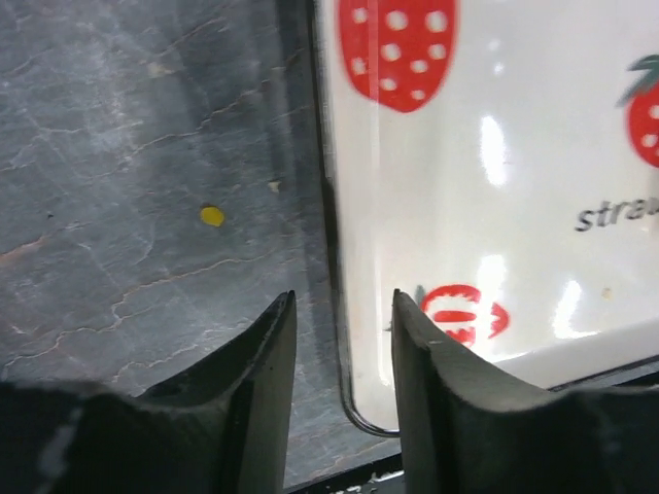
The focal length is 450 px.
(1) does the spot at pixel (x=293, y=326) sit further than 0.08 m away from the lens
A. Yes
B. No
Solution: A. Yes
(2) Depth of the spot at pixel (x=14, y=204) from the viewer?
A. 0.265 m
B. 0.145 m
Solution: B. 0.145 m
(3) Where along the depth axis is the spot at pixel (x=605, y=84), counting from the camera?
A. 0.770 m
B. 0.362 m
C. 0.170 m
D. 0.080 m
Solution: C. 0.170 m
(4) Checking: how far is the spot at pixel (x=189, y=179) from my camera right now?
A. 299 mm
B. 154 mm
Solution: B. 154 mm
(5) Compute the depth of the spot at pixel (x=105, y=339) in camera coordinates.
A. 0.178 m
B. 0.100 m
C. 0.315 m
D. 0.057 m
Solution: A. 0.178 m
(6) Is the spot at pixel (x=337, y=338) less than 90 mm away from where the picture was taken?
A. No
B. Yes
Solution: A. No
